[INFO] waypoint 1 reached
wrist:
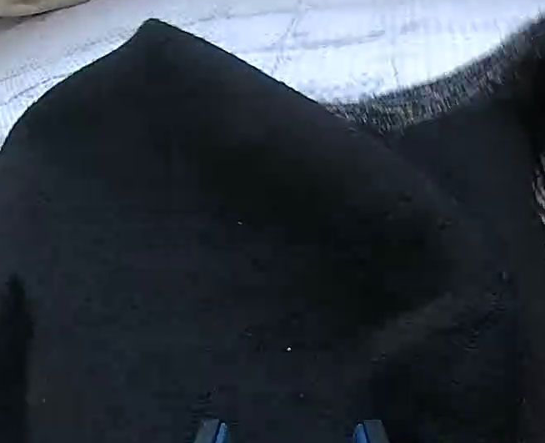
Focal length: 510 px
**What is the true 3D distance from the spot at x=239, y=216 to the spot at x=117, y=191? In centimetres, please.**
4.8 cm.

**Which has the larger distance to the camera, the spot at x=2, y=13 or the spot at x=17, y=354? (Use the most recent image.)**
The spot at x=2, y=13.

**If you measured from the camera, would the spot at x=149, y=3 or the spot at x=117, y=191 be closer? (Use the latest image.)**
The spot at x=117, y=191.

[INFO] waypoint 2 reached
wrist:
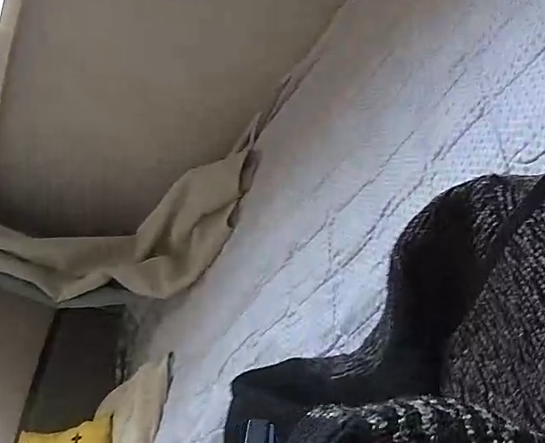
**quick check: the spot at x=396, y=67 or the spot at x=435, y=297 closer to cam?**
The spot at x=435, y=297.

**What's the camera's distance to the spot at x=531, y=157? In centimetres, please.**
26.6 cm.

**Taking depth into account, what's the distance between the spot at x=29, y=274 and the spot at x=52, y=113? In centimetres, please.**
35.8 cm.

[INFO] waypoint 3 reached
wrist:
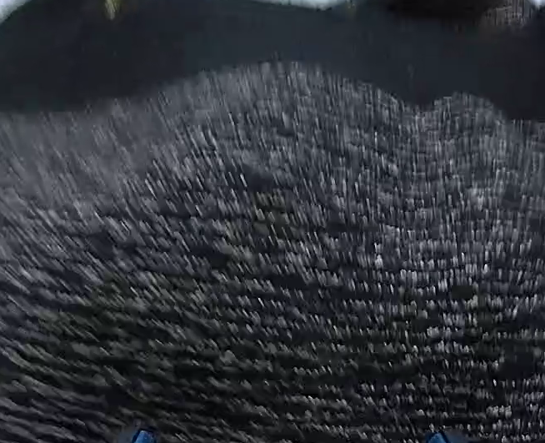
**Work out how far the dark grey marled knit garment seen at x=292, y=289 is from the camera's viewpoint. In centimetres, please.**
12.3 cm.

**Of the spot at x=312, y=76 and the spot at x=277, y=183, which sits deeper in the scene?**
The spot at x=312, y=76.

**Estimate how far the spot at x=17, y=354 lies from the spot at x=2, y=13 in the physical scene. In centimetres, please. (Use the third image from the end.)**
67.6 cm.

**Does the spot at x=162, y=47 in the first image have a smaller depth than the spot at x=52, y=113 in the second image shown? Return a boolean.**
True

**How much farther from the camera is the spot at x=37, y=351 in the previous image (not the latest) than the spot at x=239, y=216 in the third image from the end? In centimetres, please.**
106.4 cm.

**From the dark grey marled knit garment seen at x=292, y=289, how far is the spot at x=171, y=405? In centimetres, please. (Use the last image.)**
4.0 cm.

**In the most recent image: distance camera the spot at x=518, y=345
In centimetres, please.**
11.7 cm.

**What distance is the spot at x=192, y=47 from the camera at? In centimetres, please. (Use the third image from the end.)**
19.0 cm.

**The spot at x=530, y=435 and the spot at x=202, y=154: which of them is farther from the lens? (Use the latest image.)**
The spot at x=202, y=154.

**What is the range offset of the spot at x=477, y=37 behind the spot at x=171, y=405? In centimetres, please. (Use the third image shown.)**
9.9 cm.

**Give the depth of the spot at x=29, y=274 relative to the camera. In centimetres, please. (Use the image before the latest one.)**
104.8 cm.

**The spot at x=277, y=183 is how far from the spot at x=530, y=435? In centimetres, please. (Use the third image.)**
9.1 cm.

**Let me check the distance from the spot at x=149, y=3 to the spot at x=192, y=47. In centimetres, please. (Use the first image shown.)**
35.5 cm.

